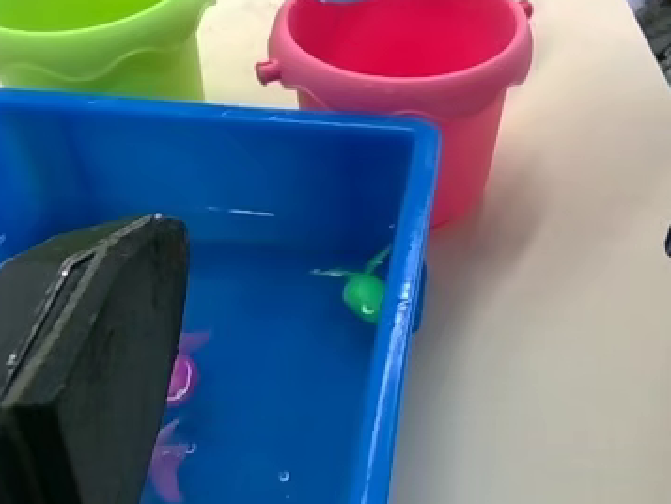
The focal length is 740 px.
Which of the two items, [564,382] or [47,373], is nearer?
[47,373]

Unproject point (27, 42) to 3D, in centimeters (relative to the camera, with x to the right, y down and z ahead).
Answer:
(-13.1, -8.9, 32.6)

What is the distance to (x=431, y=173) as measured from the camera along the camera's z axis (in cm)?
26.8

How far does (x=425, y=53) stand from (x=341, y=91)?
0.317ft

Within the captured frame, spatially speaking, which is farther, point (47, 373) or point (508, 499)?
point (508, 499)

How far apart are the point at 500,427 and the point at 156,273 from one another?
8.36 inches

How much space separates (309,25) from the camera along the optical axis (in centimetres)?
35.0

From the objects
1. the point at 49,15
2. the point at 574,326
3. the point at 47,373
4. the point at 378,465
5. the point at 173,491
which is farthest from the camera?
the point at 49,15

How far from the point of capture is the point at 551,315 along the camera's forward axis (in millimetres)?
313

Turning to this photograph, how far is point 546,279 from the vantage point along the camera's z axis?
32.9 centimetres

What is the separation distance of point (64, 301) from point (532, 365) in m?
0.252

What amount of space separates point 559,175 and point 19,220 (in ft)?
0.860

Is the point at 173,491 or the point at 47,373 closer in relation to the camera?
the point at 47,373

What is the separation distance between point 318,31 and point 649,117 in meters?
0.203

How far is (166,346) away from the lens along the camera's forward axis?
9.0cm

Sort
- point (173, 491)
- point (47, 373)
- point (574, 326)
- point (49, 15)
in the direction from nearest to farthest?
point (47, 373) < point (173, 491) < point (574, 326) < point (49, 15)

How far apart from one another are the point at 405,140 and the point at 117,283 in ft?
0.723

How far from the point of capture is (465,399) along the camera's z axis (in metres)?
0.282

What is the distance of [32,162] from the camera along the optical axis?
0.328 m

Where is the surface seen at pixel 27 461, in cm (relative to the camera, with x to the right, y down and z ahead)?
(-2.4, 1.7, 5.9)

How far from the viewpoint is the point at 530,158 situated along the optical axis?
394 mm

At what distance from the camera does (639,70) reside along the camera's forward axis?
0.455 m

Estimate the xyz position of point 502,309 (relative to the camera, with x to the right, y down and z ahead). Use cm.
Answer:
(7.2, 2.5, 31.7)
